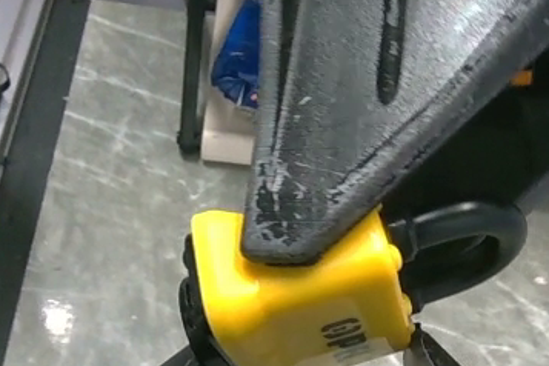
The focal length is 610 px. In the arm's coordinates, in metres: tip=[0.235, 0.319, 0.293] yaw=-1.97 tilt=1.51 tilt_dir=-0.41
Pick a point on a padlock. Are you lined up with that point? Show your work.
Padlock: at (302, 309)
Spot straight below the gripper: (314, 346)
Offset right in the picture ~ -0.010 m
Offset up in the picture ~ -0.016 m (measured parallel to the ground, though from here the point appears above the landing spot)
Picture right, in the arm's axes = (cos(yaw), sin(yaw)) = (cos(-1.97), sin(-1.97)) = (-0.389, -0.921)
Picture up, in the arm's axes = (-sin(yaw), cos(yaw)) = (0.921, -0.389)
Move = offset right * picture right + offset up * picture up = -0.010 * (-0.389, -0.921) + (-0.016) * (0.921, -0.389) = (-0.011, 0.015) m
Target = tip + move = (0.235, 0.319) + (-0.011, 0.015) = (0.224, 0.334) m
Distance to move = sqrt((-0.011)**2 + 0.015**2) = 0.019 m
Lined up (within 0.02 m)? 0.019 < 0.02, so yes
